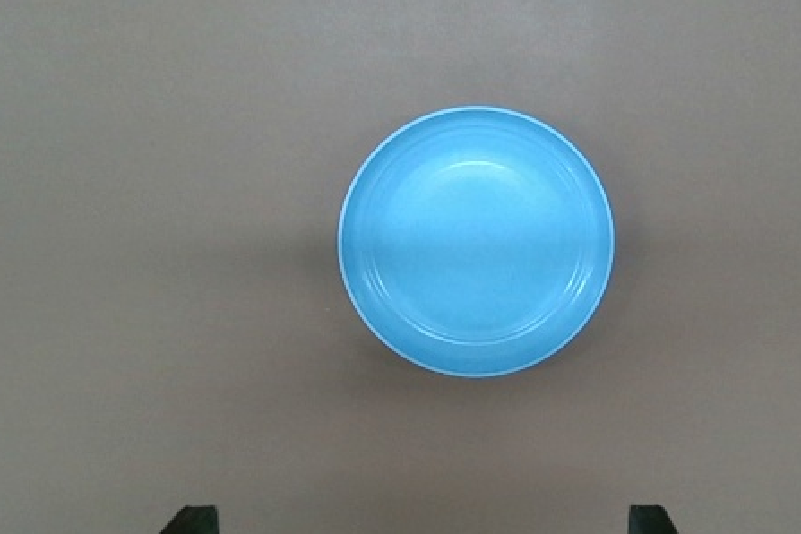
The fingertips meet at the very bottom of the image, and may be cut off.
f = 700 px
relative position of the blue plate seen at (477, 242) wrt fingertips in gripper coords Move the gripper 1.5 cm right, 4.3 cm up and 35.8 cm forward.
